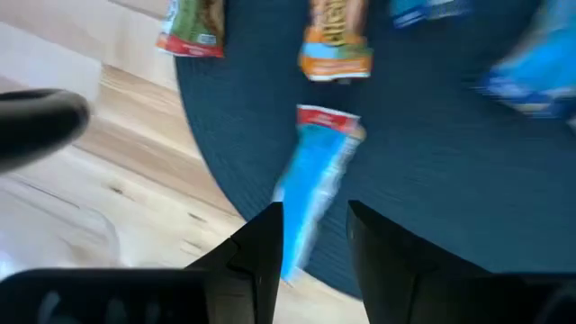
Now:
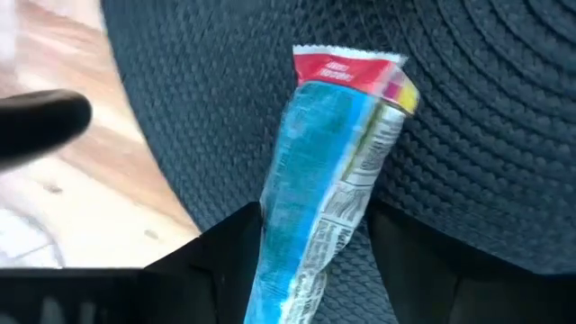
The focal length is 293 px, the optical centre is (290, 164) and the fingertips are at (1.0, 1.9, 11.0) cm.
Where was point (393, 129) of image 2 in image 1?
[353, 147]
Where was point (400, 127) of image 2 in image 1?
[356, 147]
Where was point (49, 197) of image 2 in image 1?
[112, 194]
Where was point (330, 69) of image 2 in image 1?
[320, 118]
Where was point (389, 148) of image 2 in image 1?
[351, 156]
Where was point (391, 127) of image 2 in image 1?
[352, 147]
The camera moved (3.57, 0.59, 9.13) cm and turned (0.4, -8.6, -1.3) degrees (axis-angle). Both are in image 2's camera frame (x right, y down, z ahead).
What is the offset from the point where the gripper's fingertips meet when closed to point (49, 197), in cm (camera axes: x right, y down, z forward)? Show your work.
In image 1: (112, 194)
Lens distortion: small
With the camera's turn undone = (112, 194) rotated by (-0.4, 8.6, 1.3) degrees = (167, 191)
Disparity in x = 167 - 49 = 118 px
Pixels from centre = 167 - 290 = -123 px
Depth = (focal length * move right - pixels from centre * move ahead) / disparity = (293 * 3.57 - (-123) * 9.13) / 118 = (1046.01 - (-1122.99)) / 118 = 2169 / 118 = 18.4 cm
Right of the camera ≈ -15.4 cm
Down from the camera ≈ 2.1 cm
Offset = (right, down, depth) - fingertips = (-15.4, 2.1, 18.4) - (1.0, 1.9, 11.0) = (-16.4, 0.2, 7.4) cm
Between the fingers? no
